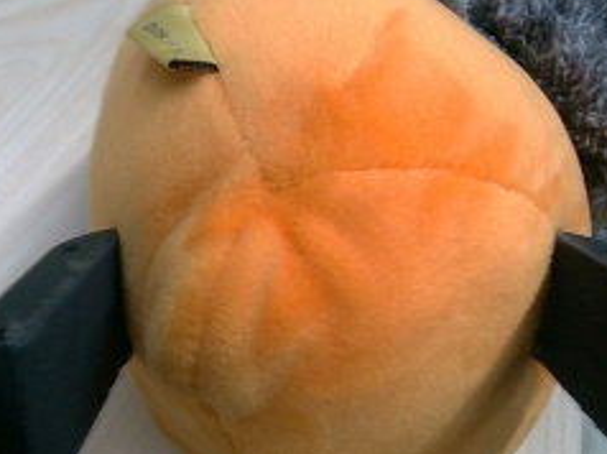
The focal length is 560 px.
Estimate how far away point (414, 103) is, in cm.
7.9
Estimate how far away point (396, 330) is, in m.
0.076
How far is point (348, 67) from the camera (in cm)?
7.9
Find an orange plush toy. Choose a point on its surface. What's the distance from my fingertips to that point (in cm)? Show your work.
Where the fingertips would meet: at (330, 261), depth ~ 11.4 cm
Orange plush toy: at (337, 182), depth ~ 7.8 cm
Forward = object depth - fingertip depth = 7.8 - 11.4 = -3.6 cm
Right of the fingertips ~ -0.2 cm
Down from the fingertips ~ -1.3 cm
Straight-line distance = sqrt(forward**2 + right**2 + down**2) = sqrt((-3.6)**2 + (-0.2)**2 + (-1.3)**2) = 3.8 cm
